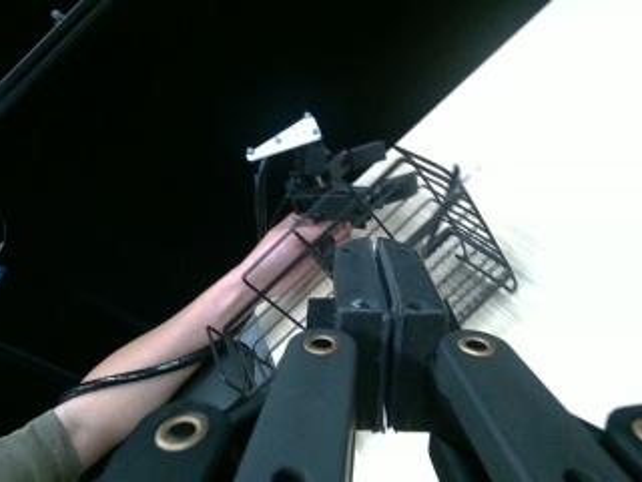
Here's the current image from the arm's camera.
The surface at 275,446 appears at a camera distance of 5.1cm.
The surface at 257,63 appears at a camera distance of 105.3cm.
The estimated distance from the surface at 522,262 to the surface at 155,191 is 100.0cm.
